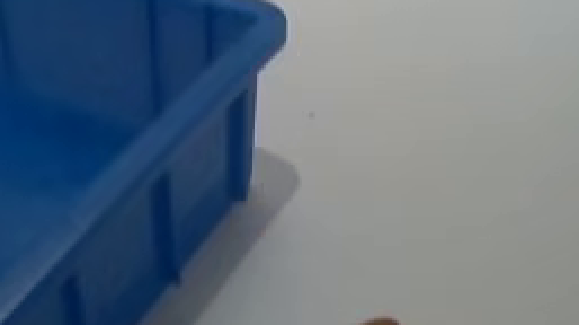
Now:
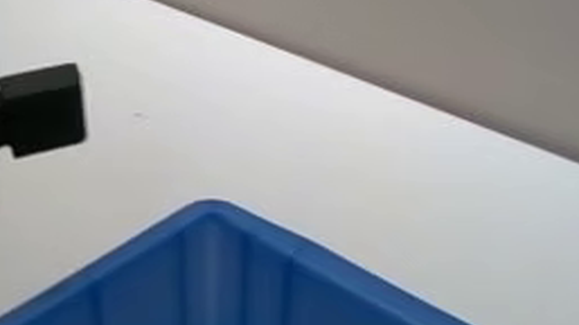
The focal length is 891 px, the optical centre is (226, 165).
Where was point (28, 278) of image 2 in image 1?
out of view
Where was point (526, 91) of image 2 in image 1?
out of view
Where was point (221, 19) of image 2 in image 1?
out of view
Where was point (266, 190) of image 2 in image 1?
out of view
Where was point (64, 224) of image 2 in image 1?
out of view
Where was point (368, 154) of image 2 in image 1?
out of view
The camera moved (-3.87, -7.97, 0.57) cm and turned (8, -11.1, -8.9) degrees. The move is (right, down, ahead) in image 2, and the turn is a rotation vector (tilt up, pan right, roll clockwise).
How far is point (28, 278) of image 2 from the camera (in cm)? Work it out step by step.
Same point in image 1: out of view, so can't triangulate
Depth ≈ 44.5 cm
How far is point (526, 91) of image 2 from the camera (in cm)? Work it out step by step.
Same point in image 1: out of view, so can't triangulate
Depth ≈ 54.4 cm
